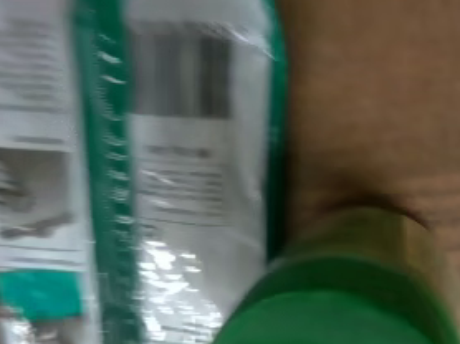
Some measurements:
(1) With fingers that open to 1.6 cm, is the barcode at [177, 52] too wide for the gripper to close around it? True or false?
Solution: true
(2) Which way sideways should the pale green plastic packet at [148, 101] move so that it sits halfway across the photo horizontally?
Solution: right
